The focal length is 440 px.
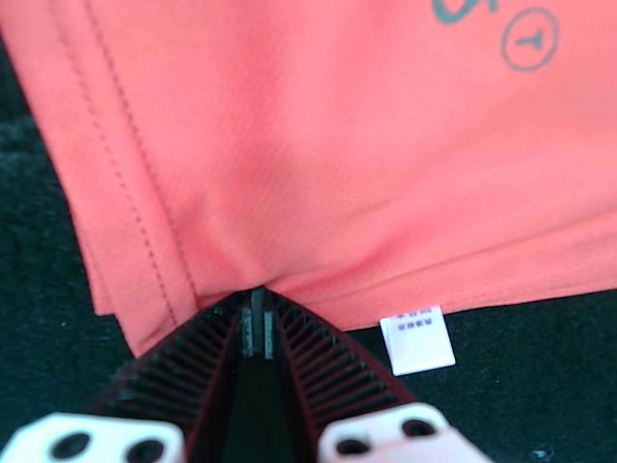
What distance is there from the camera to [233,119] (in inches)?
4.02

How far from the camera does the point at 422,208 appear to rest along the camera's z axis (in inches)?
4.70

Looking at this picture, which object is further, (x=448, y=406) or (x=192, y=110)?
(x=448, y=406)

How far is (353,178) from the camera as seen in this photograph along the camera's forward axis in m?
0.110

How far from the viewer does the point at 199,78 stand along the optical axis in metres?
0.099

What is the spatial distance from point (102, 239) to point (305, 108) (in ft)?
0.188

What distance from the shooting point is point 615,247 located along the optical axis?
0.436 feet

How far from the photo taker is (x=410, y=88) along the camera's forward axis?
106 mm

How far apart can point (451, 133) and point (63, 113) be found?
0.092 meters

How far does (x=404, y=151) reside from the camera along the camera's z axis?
0.363 feet

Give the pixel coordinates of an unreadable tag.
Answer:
(417, 340)

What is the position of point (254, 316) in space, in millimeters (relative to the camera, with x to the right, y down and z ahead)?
(-12, 25, 119)

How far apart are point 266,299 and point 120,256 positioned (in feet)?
0.125

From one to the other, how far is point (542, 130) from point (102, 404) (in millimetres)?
121

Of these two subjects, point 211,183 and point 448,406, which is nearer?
point 211,183

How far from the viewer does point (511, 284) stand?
13.3cm

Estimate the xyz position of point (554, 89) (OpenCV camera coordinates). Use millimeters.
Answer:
(66, -35, 114)
